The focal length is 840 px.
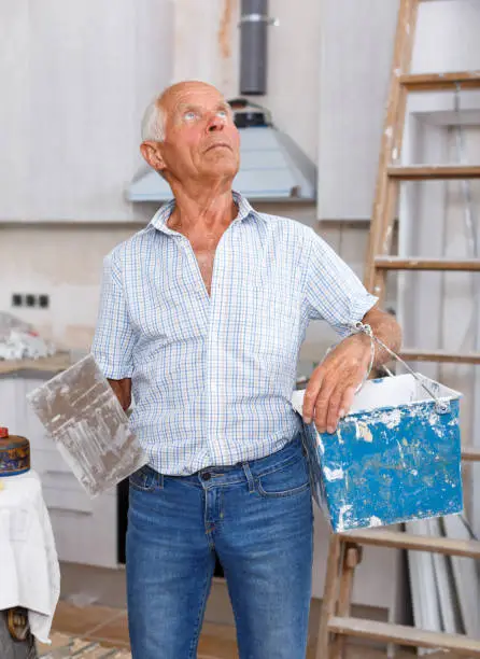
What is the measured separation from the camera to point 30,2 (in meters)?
3.30

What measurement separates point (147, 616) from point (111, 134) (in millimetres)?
2212

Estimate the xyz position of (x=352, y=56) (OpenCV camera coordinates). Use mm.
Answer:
(379, -920, 2846)

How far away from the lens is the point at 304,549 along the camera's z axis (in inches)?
56.4

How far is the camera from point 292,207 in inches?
130

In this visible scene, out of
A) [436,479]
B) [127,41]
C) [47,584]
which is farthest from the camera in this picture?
[127,41]

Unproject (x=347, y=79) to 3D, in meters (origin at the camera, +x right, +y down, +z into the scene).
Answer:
(0.36, -0.85, 2.86)

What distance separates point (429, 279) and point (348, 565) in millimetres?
1044

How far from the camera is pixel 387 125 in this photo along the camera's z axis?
246cm

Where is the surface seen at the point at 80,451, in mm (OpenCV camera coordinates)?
(-270, 206, 1425)

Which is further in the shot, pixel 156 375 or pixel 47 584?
pixel 47 584

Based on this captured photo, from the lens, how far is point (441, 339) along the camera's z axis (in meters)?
2.96

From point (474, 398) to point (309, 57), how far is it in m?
1.44

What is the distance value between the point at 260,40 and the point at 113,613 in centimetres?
225

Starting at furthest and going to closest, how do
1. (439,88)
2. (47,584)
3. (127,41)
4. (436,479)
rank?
(127,41)
(439,88)
(47,584)
(436,479)

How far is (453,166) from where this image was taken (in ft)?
7.62

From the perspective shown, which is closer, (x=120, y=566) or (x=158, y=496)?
(x=158, y=496)

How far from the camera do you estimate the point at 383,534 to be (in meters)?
2.26

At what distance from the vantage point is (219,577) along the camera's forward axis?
305 cm

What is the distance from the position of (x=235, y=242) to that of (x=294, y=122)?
1964 millimetres

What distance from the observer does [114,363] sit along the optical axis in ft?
5.01

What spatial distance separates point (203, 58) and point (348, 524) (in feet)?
8.43
